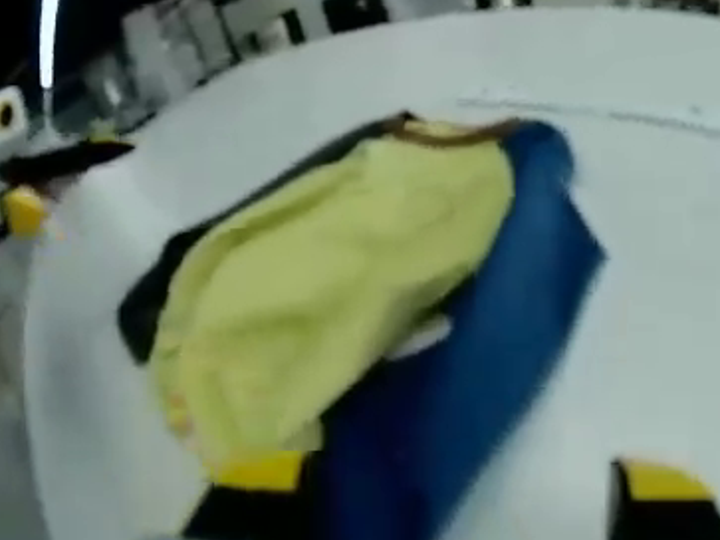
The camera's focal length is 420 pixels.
Estimate the distance between the camera and the point at x=554, y=467. [cm] Number only.
Answer:
13.7
Estimate the distance between the camera and the point at x=645, y=346. [cm] Number only.
Answer:
15.4
Estimate the distance between the camera and the point at x=455, y=78. [cm] Number only.
Answer:
50.9
Estimate the distance between the camera and the point at x=143, y=290. [cm] Number only.
Answer:
35.7
Estimate the distance between the camera and the point at x=697, y=380. [cm] Number only.
Answer:
13.0
Estimate the distance between the camera and the point at x=252, y=217. [cm] Number only.
Answer:
32.4
